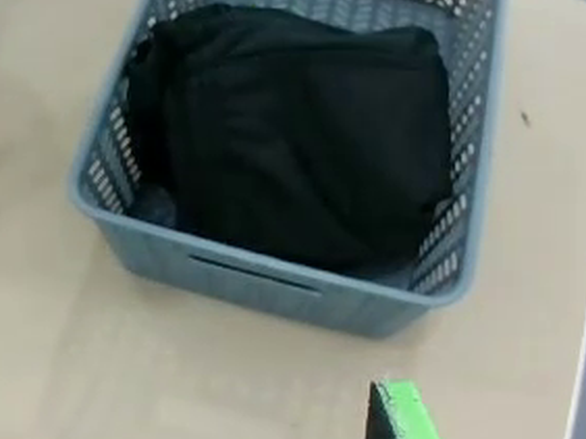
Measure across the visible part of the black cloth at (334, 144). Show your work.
Physical size ≈ 19.4 cm
Edges: (129, 119), (449, 158)
Size in pixels = √((449 - 129)² + (158 - 119)²) = 322 px
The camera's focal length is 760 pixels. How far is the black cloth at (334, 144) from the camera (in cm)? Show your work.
Distance from the camera = focal length × physical size / size in pixels = 760 × 19.4 / 322 = 45.8 cm
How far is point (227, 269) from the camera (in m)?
0.430
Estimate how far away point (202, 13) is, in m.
0.457
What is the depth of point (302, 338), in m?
0.494
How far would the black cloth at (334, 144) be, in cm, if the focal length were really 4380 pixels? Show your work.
Distance from the camera = focal length × physical size / size in pixels = 4380 × 19.4 / 322 = 263.9 cm
